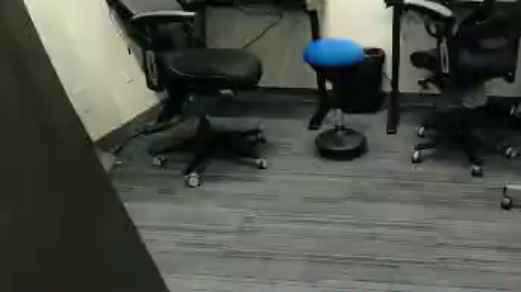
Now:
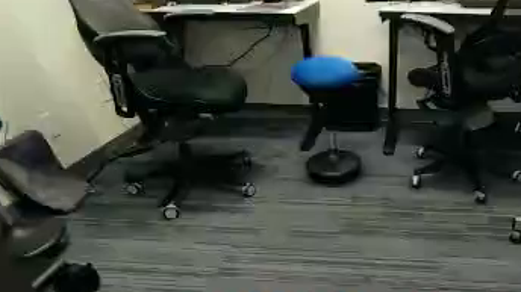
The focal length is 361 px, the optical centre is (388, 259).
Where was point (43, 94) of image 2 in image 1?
[74, 72]
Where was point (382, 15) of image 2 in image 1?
[386, 2]
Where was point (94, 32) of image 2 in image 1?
[130, 12]
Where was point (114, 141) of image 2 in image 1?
[136, 119]
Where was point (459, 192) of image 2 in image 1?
[456, 166]
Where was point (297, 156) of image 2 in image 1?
[307, 134]
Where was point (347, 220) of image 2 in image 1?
[353, 188]
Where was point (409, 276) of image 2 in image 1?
[410, 234]
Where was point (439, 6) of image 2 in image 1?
out of view
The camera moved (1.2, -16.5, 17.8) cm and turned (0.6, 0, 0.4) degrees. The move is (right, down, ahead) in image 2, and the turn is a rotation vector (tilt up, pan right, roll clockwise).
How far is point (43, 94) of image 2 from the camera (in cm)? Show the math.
In image 1: (74, 72)
Lens distortion: too large to triangulate
Depth by eye ≈ 182.8 cm
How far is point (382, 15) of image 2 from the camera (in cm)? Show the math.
In image 1: (386, 2)
Lens distortion: small
Corrected for the turn = (386, 2) rotated by (-0.6, 0, -0.4) degrees = (384, 8)
Disparity in y = 8 − 15 = -7 px, too small to triangulate
Depth by eye ≈ 185.5 cm
